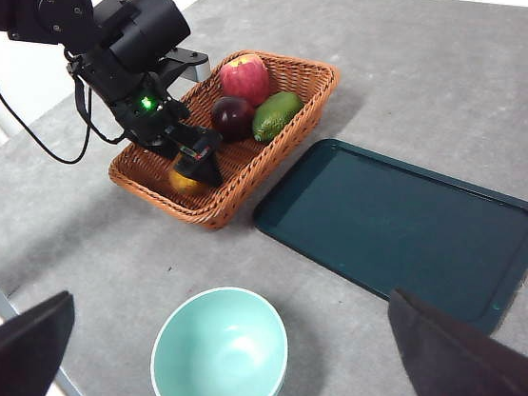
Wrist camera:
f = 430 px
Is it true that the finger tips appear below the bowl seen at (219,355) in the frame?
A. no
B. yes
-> A
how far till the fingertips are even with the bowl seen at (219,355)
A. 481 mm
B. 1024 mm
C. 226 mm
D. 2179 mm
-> C
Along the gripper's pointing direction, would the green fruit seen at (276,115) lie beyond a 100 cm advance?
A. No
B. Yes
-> A
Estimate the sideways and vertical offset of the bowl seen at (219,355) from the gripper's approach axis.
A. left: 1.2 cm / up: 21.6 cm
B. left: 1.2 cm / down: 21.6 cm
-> B
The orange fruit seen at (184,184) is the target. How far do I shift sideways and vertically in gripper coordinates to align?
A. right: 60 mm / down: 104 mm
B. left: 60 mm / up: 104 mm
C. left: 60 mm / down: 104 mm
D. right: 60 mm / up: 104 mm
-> C
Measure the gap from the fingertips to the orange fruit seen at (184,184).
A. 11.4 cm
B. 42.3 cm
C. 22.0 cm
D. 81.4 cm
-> B
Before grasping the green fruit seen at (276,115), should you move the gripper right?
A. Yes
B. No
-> A
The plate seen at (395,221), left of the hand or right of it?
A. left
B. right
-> B
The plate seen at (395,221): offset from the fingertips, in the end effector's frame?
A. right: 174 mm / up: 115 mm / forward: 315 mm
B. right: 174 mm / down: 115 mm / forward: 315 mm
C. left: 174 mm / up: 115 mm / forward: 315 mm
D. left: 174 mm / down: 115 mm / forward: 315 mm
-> B
